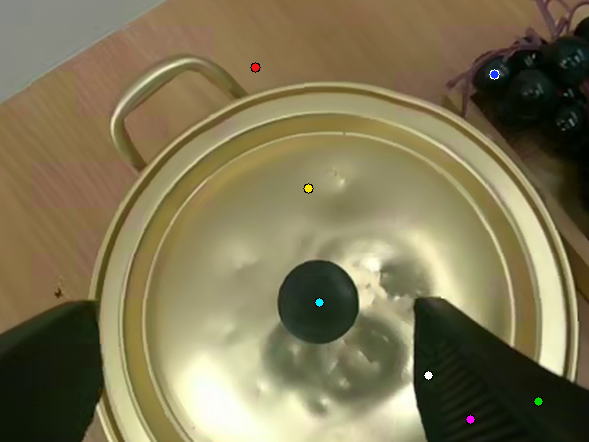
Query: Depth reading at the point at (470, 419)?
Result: 3.3 inches
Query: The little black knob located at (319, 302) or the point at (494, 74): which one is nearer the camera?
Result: The little black knob located at (319, 302)
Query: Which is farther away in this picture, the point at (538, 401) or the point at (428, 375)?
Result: The point at (428, 375)
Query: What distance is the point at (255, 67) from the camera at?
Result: 11.8 inches
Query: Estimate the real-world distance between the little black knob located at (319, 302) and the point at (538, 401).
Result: 4.0 inches
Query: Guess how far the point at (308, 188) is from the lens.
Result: 8.1 inches
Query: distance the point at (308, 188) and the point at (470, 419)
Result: 5.2 inches
